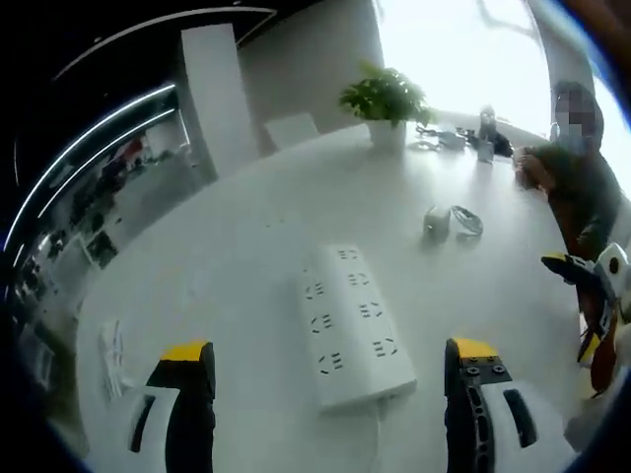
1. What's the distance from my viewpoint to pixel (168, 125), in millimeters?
Its depth is about 2450 millimeters.
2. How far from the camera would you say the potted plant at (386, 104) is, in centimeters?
Its depth is about 57.7 centimeters.
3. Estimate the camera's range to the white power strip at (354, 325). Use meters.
Somewhere near 0.191 meters.
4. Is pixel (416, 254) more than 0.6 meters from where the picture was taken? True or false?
false
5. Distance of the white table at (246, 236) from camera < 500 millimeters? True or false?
true
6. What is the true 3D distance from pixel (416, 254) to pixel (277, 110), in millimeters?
Approximately 2687 millimeters.
